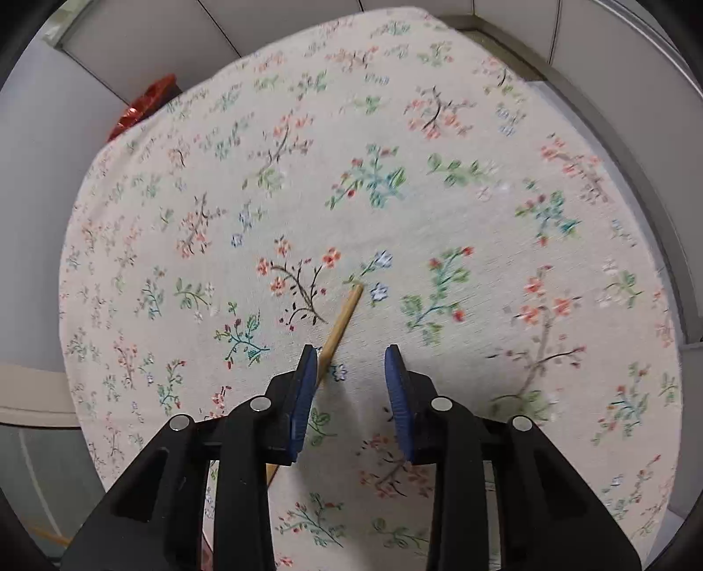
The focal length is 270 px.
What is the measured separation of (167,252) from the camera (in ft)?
0.614

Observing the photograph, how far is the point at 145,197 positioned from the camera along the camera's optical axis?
218mm

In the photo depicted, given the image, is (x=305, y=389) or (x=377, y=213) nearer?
(x=305, y=389)

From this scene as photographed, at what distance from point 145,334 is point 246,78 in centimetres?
28.0

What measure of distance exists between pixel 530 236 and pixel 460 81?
0.136 m

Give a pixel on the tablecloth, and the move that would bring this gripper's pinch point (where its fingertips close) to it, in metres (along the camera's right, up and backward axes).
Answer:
[439, 197], offset (0.047, 0.086, -0.009)

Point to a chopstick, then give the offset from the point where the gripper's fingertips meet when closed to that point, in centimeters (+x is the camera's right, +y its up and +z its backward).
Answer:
(340, 323), offset (-0.7, 1.8, -0.9)

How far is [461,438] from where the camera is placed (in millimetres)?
62

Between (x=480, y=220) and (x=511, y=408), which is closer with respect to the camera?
(x=511, y=408)

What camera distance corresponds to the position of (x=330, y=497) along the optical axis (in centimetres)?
11.7

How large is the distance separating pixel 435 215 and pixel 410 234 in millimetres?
18

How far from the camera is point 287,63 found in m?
0.206

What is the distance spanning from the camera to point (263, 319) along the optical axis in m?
0.151

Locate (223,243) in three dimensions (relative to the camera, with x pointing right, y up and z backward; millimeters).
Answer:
(-89, 30, -171)

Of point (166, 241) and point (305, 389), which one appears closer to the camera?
point (305, 389)

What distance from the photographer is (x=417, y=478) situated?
0.109 meters

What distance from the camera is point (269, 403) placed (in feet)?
0.254

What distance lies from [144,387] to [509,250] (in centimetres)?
28.2

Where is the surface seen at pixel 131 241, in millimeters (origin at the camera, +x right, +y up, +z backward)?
(-228, 47, -209)
